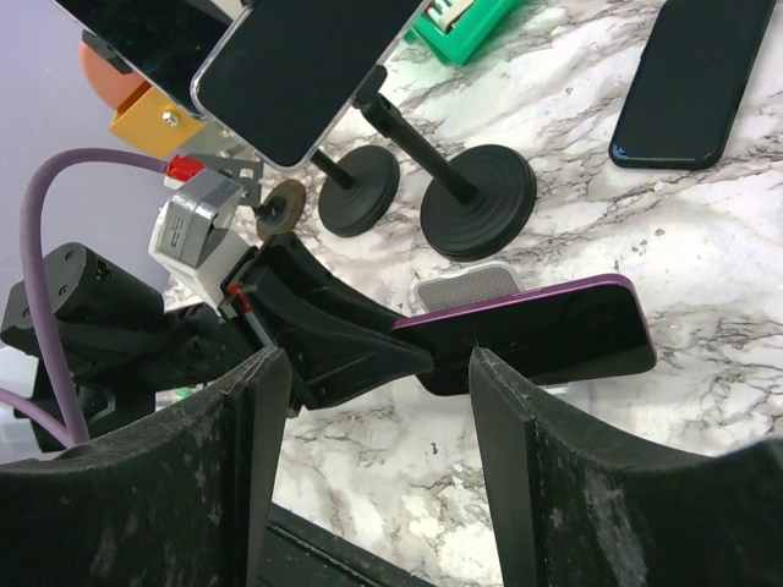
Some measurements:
If the robot exchanged the positions of the purple-edged phone located at [578, 330] and the dark phone located at [164, 37], would the purple-edged phone located at [578, 330] appear on the left or right of the dark phone located at [164, 37]?
=> left
Panning a tight window horizontally from the purple-edged phone located at [578, 330] toward the dark phone located at [164, 37]: is that a pan to the right or left?
=> left
